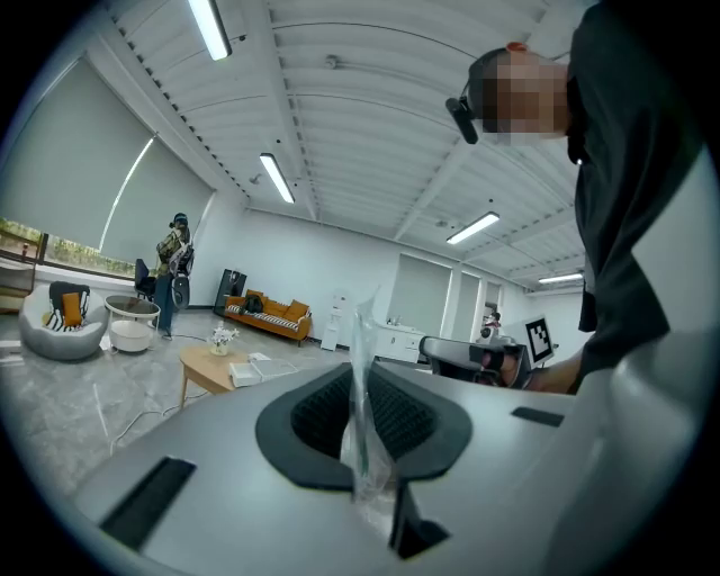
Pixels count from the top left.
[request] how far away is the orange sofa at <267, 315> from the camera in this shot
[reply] 3.30 m
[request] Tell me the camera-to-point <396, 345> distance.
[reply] 3.48 m
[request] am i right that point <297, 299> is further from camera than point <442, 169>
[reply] yes
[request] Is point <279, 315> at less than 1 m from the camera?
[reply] no
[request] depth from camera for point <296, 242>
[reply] 4.08 m
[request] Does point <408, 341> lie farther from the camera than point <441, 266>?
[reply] no
